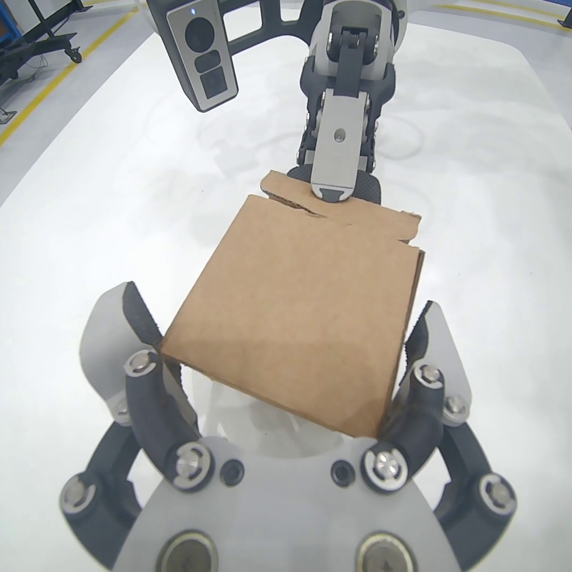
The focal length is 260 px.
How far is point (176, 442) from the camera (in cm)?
6.2
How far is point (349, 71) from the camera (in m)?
0.124
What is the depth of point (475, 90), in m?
0.313
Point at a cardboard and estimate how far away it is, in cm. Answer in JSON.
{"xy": [296, 314], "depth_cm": 9.9}
